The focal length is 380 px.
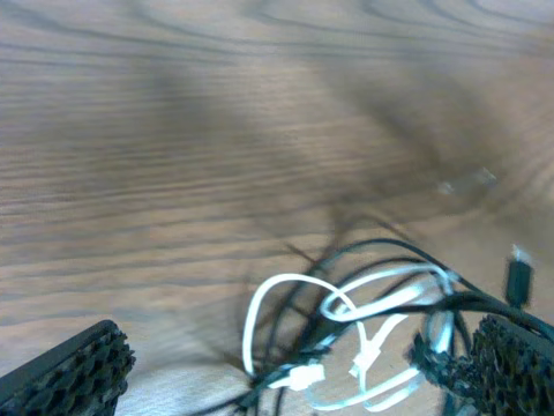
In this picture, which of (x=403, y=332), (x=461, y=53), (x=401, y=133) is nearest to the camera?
(x=403, y=332)

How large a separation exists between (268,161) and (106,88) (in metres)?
0.133

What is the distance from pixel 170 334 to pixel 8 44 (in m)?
0.232

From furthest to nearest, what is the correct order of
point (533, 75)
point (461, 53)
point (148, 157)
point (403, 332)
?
1. point (533, 75)
2. point (461, 53)
3. point (403, 332)
4. point (148, 157)

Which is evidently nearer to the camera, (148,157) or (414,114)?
(148,157)

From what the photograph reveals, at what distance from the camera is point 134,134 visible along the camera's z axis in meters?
0.284

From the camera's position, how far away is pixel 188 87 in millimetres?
308

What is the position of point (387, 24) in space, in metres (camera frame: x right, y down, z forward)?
(0.122, -0.202, 0.404)

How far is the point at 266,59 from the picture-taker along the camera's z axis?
34.0 centimetres

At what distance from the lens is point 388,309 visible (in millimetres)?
315

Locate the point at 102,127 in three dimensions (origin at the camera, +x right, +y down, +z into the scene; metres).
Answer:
(-0.126, -0.058, 0.279)

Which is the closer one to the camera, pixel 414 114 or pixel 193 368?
pixel 193 368

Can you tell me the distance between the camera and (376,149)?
1.163ft

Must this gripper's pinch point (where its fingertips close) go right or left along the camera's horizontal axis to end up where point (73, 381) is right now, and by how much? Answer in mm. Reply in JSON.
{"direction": "left", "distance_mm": 46}

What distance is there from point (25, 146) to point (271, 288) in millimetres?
195

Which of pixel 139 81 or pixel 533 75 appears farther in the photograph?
pixel 533 75

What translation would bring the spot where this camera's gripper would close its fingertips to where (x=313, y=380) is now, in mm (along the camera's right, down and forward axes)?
(22, 96, 185)

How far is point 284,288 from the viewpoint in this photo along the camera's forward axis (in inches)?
11.43

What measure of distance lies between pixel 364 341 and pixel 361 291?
4.0 cm

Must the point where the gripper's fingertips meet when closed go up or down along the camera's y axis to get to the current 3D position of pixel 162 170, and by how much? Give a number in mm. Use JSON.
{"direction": "up", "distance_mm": 62}

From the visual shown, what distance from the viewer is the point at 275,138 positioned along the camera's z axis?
0.322 meters

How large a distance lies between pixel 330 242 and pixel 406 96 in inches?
7.36

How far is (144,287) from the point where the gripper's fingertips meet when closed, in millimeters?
191

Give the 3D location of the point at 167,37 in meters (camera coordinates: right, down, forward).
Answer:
(-0.089, -0.140, 0.314)

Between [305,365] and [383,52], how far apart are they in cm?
31.8

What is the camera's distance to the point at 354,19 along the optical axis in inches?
15.37

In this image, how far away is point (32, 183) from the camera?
0.255m
